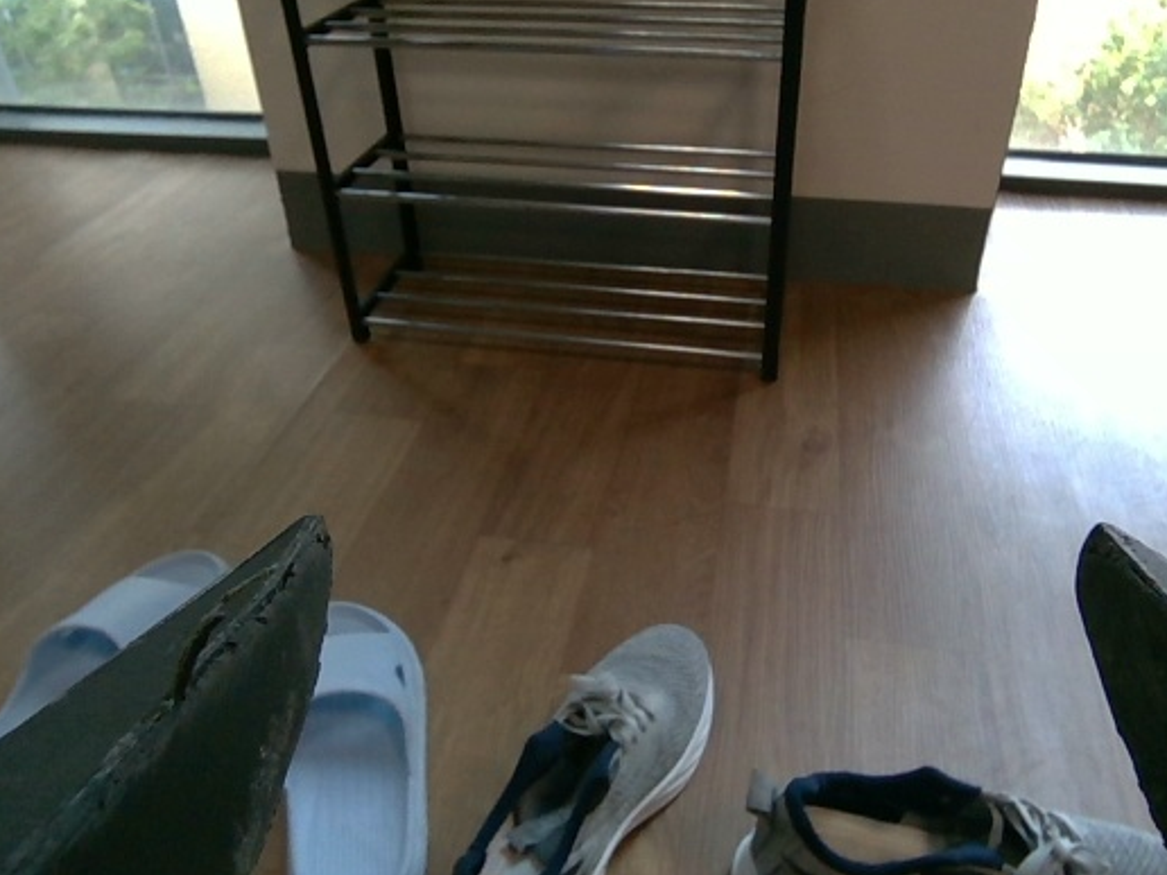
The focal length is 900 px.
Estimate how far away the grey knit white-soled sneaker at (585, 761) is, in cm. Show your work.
Real size ≈ 8.4 cm
Edge pixels: (541, 729), (654, 813)
Size in pixels = √((654 − 541)² + (813 − 729)²) = 141 px
Distance = focal length × real size ÷ size in pixels = 900 × 8.4 ÷ 141 = 53.6 cm
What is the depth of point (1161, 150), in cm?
141.6
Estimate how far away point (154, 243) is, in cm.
127.8
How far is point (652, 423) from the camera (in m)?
0.924
